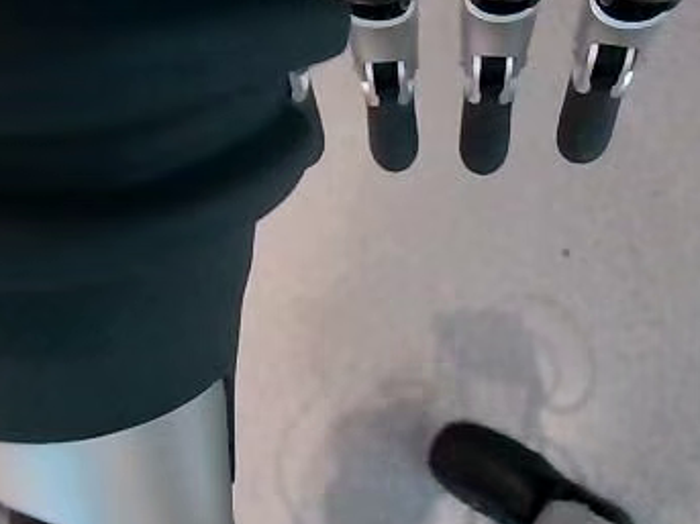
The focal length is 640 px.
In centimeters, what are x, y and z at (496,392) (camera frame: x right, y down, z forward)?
(13.9, 12.4, 59.5)

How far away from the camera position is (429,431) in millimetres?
601

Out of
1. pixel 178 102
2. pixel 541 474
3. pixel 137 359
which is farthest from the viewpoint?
pixel 541 474

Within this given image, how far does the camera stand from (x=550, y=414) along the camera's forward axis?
580 millimetres

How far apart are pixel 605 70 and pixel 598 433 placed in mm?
487

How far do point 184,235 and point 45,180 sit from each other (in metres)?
0.014

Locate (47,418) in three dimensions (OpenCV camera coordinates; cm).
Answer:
(-4.0, 2.1, 9.0)

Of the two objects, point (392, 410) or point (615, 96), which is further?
point (392, 410)

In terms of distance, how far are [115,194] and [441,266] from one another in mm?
576

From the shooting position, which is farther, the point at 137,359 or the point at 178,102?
the point at 137,359

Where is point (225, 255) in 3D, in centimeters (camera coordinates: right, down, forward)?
(-1.5, -0.1, 8.4)

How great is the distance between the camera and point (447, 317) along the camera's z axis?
0.622 metres

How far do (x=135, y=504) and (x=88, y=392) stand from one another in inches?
1.04

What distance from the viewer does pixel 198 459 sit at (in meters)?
0.107

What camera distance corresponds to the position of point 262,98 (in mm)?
76

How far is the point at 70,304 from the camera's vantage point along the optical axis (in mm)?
79

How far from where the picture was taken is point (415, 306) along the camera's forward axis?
630 mm

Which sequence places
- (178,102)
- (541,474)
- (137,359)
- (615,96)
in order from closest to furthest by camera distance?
(178,102), (137,359), (615,96), (541,474)

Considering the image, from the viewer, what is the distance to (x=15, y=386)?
0.086 m

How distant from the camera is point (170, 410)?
97 millimetres

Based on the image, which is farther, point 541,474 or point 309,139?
point 541,474

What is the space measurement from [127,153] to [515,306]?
574 millimetres

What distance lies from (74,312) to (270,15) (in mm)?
41
